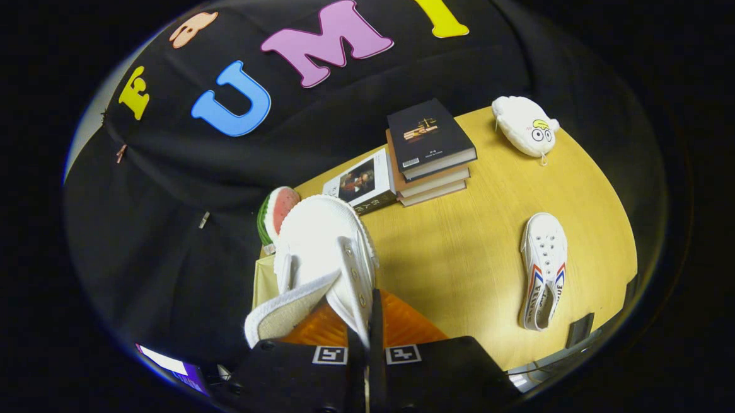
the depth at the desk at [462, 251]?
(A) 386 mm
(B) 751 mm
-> (A) 386 mm
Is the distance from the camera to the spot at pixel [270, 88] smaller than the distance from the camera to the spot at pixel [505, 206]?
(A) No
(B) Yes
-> (A) No
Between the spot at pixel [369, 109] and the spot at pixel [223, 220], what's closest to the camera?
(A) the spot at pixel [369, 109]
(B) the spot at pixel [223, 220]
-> (A) the spot at pixel [369, 109]
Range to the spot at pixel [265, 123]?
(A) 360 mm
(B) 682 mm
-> (B) 682 mm
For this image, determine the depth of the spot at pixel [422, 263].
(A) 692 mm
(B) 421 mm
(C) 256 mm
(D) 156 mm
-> (B) 421 mm
